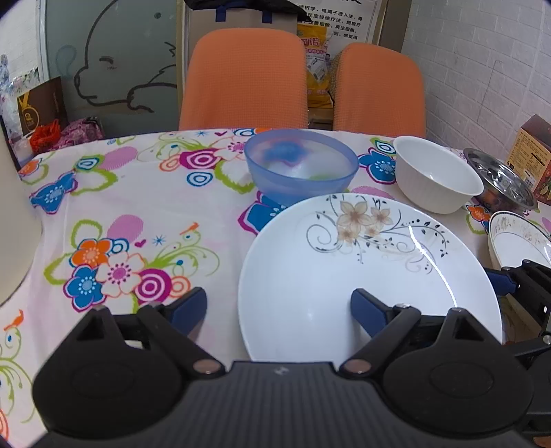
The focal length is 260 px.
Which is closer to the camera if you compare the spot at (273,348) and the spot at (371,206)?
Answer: The spot at (273,348).
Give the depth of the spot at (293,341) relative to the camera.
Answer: It's 13.4 centimetres away.
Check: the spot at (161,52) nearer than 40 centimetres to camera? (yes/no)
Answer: no
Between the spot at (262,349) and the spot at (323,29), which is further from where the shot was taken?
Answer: The more distant is the spot at (323,29).
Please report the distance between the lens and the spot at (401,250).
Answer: The spot at (401,250) sits about 19.6 centimetres away.
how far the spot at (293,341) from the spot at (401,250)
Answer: It's about 12.0 centimetres.
